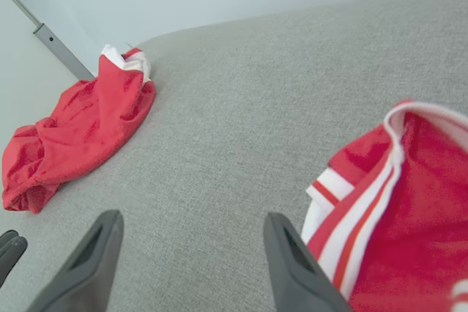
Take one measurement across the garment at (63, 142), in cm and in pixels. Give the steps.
Actual span ≈ 22.0 cm
Edge pixels: (3, 199), (149, 63)
Span in pixels = sqrt((149 - 3)^2 + (199 - 63)^2) = 200 px
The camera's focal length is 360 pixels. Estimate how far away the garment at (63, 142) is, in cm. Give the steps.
Depth = focal length * actual span / span in pixels = 360 * 22.0 / 200 = 39.6 cm
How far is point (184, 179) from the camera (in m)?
0.299
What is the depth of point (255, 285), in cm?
21.5
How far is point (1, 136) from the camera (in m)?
1.047
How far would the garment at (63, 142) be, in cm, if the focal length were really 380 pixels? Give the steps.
Depth = focal length * actual span / span in pixels = 380 * 22.0 / 200 = 41.8 cm
